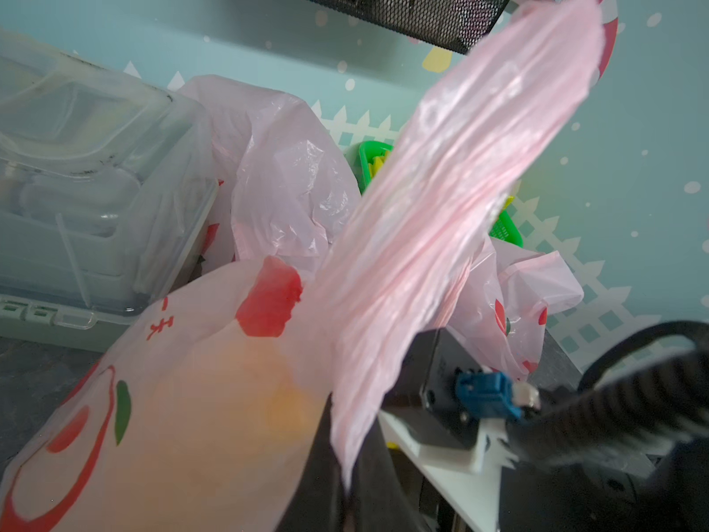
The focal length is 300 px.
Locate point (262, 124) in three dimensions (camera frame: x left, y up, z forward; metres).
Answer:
(0.114, 0.164, 0.360)

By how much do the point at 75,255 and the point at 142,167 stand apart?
7.9 cm

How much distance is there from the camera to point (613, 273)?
2.000 ft

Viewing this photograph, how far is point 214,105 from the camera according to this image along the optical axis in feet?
1.232

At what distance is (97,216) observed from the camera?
0.200 metres

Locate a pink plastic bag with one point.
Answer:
[193,415]

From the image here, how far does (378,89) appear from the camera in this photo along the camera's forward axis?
0.620 metres

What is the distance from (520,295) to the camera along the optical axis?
402mm

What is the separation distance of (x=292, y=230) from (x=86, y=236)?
16.6 centimetres

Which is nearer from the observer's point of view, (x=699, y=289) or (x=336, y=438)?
(x=336, y=438)

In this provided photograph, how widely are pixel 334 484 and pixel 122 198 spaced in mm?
242

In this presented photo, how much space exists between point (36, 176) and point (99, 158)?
3.8cm

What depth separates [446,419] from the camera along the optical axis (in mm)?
104

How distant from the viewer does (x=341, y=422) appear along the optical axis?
0.072 m

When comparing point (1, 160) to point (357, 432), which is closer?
point (357, 432)

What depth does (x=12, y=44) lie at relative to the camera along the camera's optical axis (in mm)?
263

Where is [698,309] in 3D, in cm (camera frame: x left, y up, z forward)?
(-58.2, -6.9, 52.1)

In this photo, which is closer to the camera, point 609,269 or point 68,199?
point 68,199
